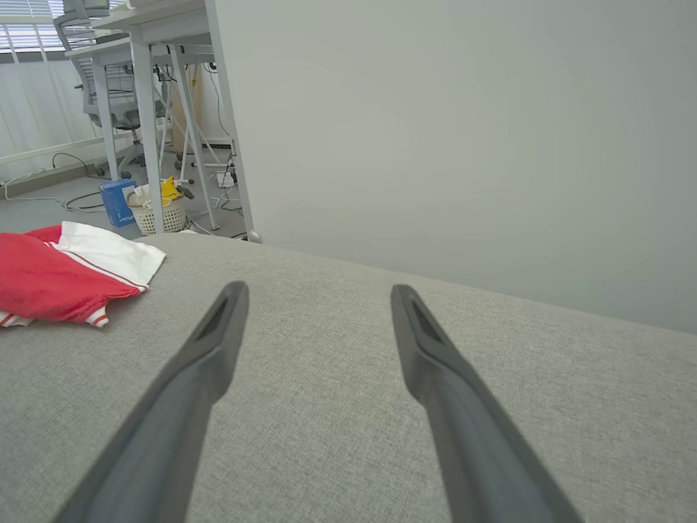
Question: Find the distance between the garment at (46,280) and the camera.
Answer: Approx. 12.8 in.

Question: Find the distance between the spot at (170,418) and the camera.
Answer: Approx. 2.5 in.

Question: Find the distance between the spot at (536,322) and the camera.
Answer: Approx. 13.1 in.

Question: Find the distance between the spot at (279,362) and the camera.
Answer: Approx. 10.9 in.

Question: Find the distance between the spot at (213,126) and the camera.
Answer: Approx. 123.8 in.

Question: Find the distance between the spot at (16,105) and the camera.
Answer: Approx. 87.3 in.

